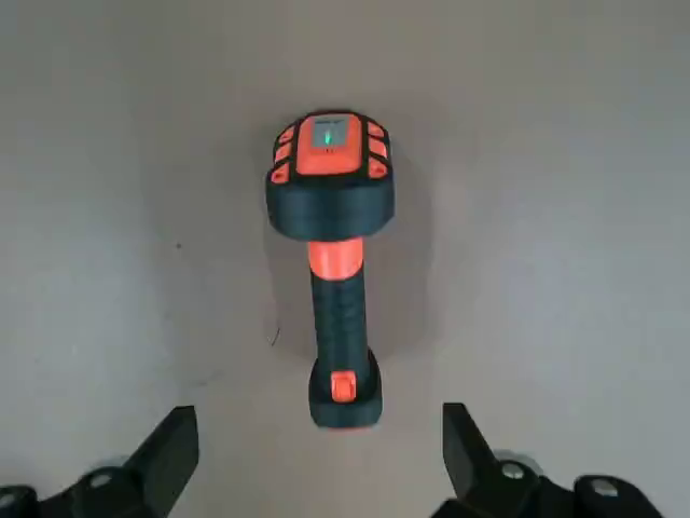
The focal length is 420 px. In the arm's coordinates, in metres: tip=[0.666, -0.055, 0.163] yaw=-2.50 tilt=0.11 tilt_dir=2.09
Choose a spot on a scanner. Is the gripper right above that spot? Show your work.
Scanner: pixel (331, 255)
Spot straight below the gripper: (334, 321)
Offset right in the picture ≈ 0.000 m
Offset up in the picture ≈ 0.041 m
Picture right, in the arm's axes = (cos(yaw), sin(yaw)) = (cos(-2.50), sin(-2.50)) = (-0.801, -0.598)
Picture up, in the arm's axes = (-sin(yaw), cos(yaw)) = (0.598, -0.801)
Move = offset right × picture right + offset up × picture up = 0.000 × (-0.801, -0.598) + 0.041 × (0.598, -0.801) = (0.025, -0.033) m
Target = tip + move = (0.666, -0.055) + (0.025, -0.033) = (0.691, -0.088) m
Length of the move = √(0.025² + (-0.033)²) = 0.041 m
Lined up (within 0.02 m)? 0.041 ≥ 0.02, so no
